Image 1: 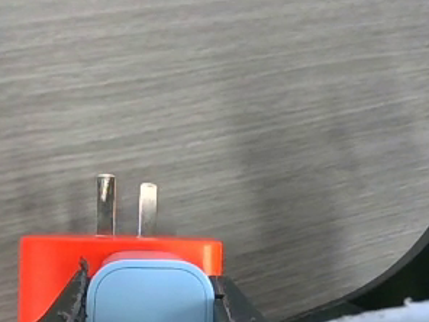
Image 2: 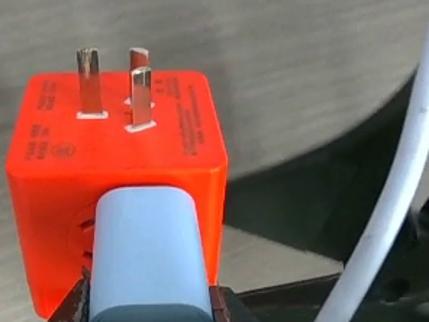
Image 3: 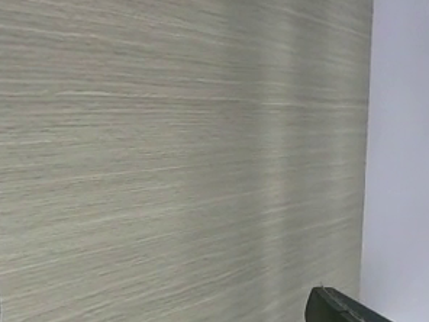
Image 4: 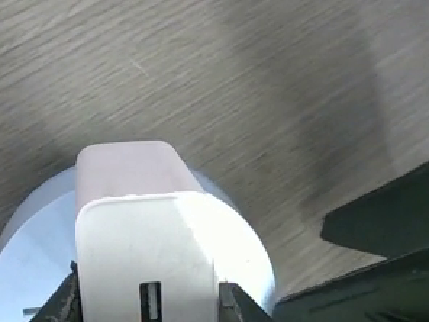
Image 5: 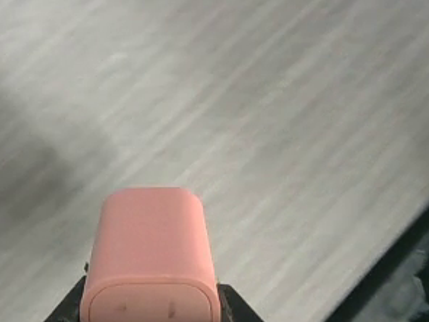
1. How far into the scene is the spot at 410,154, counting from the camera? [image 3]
About 80.9 cm.
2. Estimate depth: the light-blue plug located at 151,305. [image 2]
About 11.3 cm.
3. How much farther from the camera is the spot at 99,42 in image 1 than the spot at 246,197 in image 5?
4.4 cm.
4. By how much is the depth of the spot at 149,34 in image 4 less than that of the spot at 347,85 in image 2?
14.3 cm.
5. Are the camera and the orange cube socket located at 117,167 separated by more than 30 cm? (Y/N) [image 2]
N.
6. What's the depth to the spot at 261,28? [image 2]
About 34.5 cm.
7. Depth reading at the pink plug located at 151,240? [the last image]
About 11.8 cm.
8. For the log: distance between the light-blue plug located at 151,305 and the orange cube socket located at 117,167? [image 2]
About 4.5 cm.
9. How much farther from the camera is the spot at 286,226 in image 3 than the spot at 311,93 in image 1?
30.8 cm.
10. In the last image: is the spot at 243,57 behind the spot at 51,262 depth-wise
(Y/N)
Y.
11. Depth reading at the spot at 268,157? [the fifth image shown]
About 21.8 cm.
